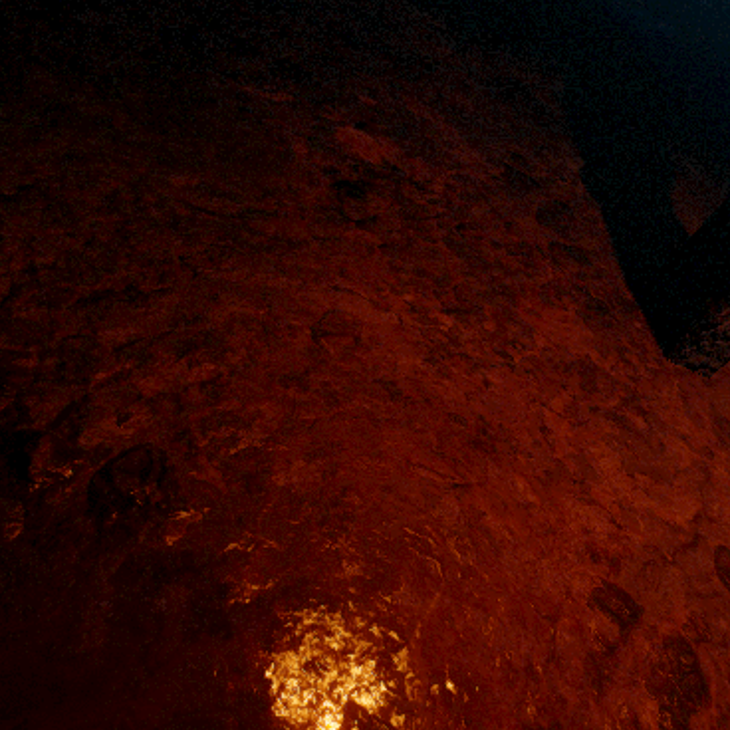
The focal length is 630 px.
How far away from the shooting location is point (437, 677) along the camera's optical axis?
3.78 ft

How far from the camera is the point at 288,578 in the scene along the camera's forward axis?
3.81 feet

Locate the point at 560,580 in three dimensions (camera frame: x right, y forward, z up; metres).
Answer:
(0.48, 1.46, -0.53)

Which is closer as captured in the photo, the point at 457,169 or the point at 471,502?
the point at 471,502

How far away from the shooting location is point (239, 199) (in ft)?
6.98

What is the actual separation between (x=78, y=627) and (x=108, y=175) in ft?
4.40

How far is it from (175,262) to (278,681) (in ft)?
3.79

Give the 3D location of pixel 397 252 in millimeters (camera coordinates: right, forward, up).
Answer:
(121, 2273, 367)

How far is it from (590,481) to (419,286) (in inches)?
33.1

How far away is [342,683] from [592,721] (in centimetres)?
59

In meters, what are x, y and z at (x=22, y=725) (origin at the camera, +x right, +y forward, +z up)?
(-0.51, 0.90, -0.54)

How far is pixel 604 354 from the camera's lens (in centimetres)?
235

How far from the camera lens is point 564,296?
2.55m

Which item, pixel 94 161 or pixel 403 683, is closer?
pixel 403 683

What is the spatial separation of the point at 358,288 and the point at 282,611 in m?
1.13

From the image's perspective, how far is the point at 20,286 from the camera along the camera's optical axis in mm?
1529

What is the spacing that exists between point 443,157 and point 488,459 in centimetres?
171

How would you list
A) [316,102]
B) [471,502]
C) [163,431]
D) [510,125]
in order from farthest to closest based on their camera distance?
[510,125], [316,102], [471,502], [163,431]

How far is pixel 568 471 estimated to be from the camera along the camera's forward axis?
5.85ft

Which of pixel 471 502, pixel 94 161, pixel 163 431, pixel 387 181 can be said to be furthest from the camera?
pixel 387 181

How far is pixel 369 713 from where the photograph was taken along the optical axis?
1.04 meters

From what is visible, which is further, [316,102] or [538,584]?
[316,102]

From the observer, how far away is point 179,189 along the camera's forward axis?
79.6 inches
